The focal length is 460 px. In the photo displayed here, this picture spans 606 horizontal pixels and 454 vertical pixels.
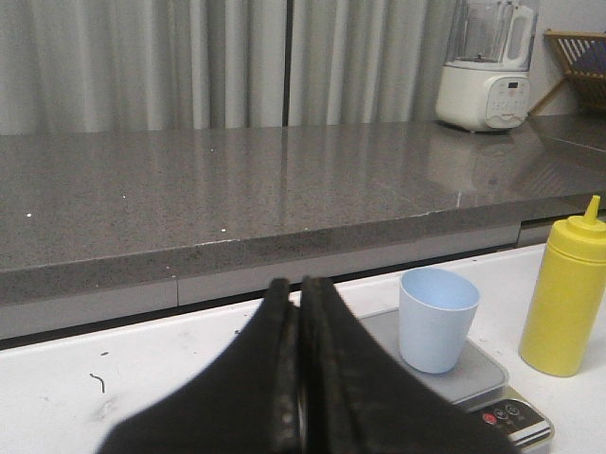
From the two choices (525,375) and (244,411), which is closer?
(244,411)

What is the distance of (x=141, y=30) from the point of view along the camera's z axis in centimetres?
104.7

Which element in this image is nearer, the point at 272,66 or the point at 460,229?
the point at 460,229

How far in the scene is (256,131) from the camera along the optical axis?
1.168 m

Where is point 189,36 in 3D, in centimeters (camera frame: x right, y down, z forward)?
(-26.8, -39.9, 109.9)

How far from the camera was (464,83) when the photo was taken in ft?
4.105

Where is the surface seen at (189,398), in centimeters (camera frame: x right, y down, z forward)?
(-1.6, 2.7, 6.5)

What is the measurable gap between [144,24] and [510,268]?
0.898 m

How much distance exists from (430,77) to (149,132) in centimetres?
83.4

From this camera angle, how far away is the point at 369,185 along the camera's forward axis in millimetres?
810

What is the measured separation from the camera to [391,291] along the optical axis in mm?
665

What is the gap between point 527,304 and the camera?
0.653 m

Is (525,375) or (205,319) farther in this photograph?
(205,319)

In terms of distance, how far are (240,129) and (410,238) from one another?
0.639 metres

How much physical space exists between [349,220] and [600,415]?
1.170ft

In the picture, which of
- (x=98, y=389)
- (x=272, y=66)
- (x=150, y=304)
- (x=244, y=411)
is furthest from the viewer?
(x=272, y=66)

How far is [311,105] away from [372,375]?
1.260 metres

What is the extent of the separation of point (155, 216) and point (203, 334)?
18.4cm

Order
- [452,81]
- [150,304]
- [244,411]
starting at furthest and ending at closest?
[452,81]
[150,304]
[244,411]

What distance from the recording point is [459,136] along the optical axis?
1234 mm

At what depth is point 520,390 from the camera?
494 mm

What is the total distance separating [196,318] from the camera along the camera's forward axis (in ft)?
1.936

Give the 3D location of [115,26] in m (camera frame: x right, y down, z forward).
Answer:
(-0.424, -0.404, 1.051)
